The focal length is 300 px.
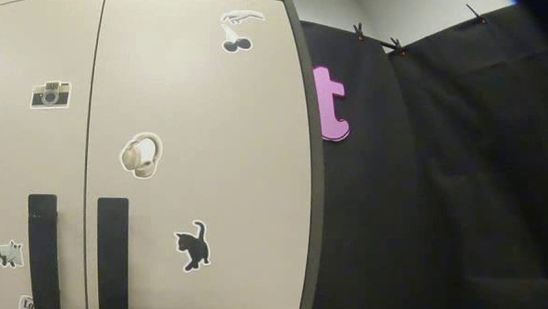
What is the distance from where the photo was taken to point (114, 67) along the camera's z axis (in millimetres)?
313

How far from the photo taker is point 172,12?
355mm

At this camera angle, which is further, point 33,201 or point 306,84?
point 306,84

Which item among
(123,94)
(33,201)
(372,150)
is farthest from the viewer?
(372,150)

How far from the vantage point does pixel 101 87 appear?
303mm

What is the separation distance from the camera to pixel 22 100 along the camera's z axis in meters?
0.27

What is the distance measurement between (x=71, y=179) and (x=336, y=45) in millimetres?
1226

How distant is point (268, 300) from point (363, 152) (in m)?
0.88

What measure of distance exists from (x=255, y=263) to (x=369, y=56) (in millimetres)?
1226

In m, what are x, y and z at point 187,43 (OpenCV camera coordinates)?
(-0.096, -0.165, 0.350)

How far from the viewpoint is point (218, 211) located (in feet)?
1.06

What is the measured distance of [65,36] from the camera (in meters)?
0.30

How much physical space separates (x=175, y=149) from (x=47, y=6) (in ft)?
1.09

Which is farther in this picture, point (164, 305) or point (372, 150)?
point (372, 150)

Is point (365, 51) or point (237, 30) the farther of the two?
point (365, 51)

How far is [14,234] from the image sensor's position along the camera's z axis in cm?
24.4

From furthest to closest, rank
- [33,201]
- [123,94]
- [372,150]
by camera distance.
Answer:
[372,150], [123,94], [33,201]

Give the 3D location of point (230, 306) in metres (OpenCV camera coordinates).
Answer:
(-0.040, 0.203, 0.309)

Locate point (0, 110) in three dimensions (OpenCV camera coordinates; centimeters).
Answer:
(-33.9, -8.9, 26.1)

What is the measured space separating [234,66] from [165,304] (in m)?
0.34

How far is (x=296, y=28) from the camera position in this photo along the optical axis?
41.4cm

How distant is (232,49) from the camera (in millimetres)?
369

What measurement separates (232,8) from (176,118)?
0.22 metres
